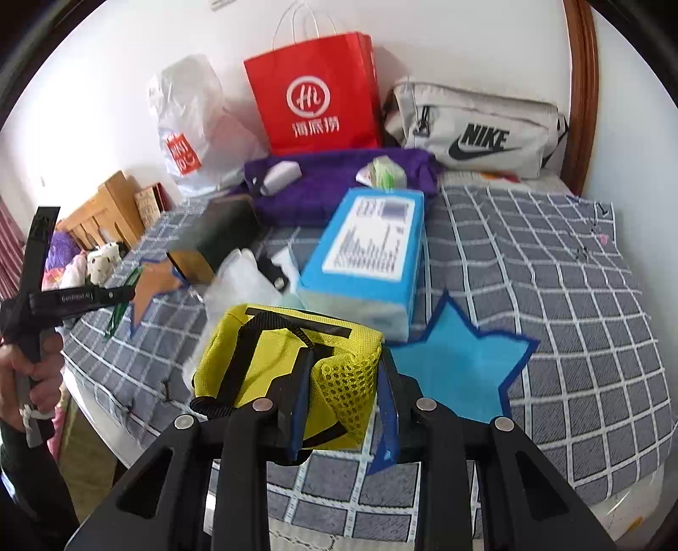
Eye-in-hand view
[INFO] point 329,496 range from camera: 140 mm
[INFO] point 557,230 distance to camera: 279 mm
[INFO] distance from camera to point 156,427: 183 mm
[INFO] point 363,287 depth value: 193 mm
